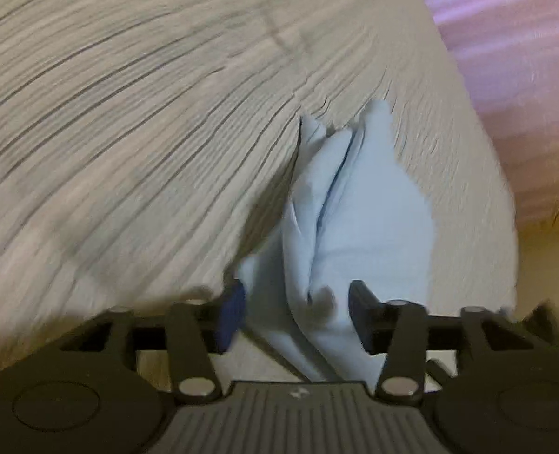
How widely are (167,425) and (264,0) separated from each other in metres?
0.243

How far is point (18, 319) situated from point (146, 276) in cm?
5.3

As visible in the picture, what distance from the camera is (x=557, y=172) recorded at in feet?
5.172

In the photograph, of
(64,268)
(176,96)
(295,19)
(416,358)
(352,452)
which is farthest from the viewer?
(295,19)

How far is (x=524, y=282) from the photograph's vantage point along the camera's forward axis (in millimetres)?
1730

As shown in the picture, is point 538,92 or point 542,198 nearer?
point 538,92

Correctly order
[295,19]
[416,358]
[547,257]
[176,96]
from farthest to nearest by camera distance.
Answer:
1. [547,257]
2. [295,19]
3. [176,96]
4. [416,358]

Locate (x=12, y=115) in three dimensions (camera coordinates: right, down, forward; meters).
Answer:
(-0.094, -0.037, 0.090)

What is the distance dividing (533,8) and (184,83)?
1748 mm

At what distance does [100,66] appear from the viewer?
117 mm

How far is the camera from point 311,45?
24.0 cm

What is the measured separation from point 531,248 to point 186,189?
7.862 ft

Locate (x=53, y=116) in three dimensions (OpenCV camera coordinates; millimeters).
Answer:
(-82, -38, 102)

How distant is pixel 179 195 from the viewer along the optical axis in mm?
141

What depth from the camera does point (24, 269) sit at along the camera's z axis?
0.298ft

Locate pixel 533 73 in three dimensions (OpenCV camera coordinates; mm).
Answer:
(1267, -762, 1277)

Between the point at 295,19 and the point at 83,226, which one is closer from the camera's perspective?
the point at 83,226

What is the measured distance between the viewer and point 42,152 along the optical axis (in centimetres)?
9.9

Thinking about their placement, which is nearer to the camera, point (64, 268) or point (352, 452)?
point (352, 452)

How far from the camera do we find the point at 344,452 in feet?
0.157

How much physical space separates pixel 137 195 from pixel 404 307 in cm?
10.3

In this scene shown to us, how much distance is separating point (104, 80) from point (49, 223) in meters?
0.060

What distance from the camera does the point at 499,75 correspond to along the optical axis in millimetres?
1376
